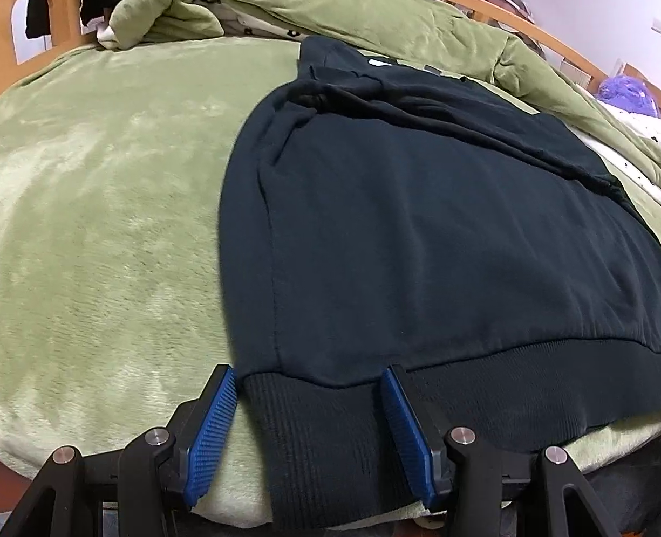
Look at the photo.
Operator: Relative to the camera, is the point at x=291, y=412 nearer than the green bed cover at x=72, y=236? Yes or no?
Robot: Yes.
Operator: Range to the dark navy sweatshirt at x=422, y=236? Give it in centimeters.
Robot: 18.0 centimeters.
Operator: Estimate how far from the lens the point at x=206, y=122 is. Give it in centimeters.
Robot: 25.8 centimeters.
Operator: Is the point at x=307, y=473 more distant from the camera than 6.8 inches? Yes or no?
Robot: No.
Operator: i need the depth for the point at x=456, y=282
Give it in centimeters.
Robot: 16.0 centimeters.
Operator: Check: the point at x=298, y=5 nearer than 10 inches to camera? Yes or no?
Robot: No.
